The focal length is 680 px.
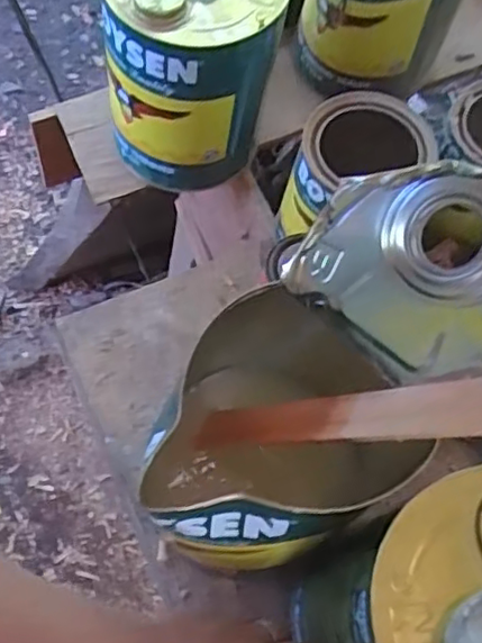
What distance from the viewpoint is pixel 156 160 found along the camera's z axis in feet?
2.335

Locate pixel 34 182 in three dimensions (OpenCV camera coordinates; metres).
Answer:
(-0.495, -0.327, 1.618)

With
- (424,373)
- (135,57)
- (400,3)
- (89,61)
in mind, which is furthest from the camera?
(89,61)

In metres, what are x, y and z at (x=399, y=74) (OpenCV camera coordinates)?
(0.162, -0.256, 0.778)

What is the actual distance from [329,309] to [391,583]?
0.526 ft

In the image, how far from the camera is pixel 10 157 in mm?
1632

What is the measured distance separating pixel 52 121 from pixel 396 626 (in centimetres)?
64.5

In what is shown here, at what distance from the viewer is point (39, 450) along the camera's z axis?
1.290 m

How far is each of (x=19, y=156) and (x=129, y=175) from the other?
1006 millimetres

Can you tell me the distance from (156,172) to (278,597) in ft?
1.442

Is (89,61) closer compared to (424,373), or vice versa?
(424,373)

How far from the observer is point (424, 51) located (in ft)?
2.496

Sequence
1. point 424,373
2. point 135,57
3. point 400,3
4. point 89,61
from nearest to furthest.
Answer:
point 424,373, point 135,57, point 400,3, point 89,61

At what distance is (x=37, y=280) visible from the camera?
1.469 meters

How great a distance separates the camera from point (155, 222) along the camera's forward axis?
1.297 m

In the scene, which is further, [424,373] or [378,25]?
[378,25]

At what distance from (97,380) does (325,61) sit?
1.389 ft

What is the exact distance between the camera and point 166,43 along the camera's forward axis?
579 millimetres

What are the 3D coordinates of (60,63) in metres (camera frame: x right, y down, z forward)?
(-0.446, -0.621, 1.691)

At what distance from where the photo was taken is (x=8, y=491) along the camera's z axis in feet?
4.113

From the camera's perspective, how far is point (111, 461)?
1.917 ft

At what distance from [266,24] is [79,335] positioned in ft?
1.006
